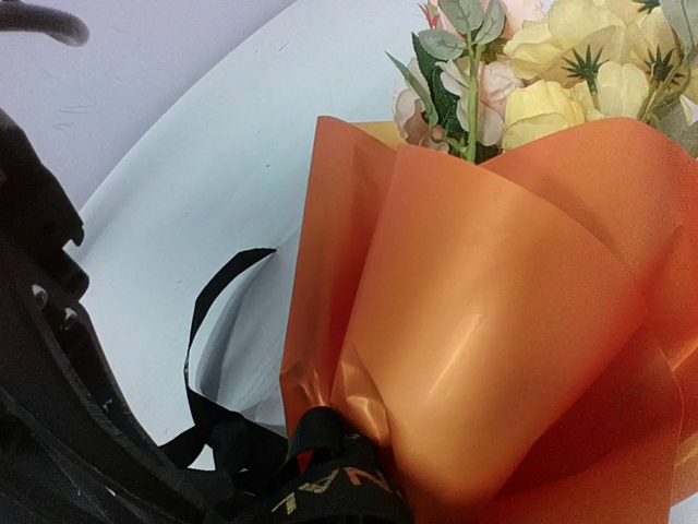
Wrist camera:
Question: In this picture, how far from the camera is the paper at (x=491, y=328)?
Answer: 67 millimeters

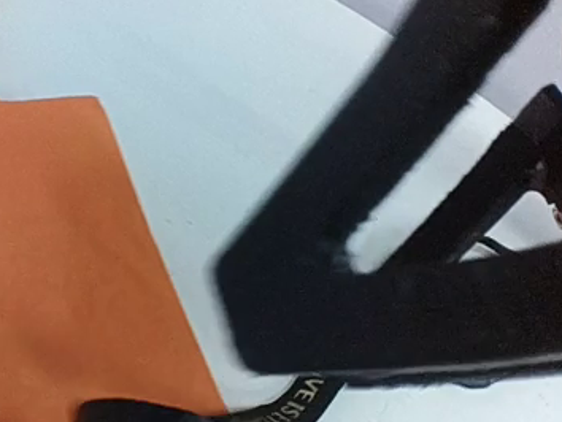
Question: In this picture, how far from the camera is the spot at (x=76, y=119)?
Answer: 285 millimeters

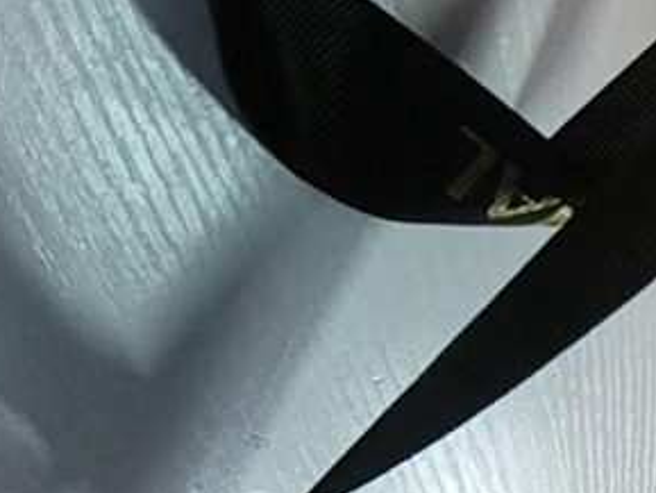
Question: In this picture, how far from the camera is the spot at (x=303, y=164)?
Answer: 101 millimeters

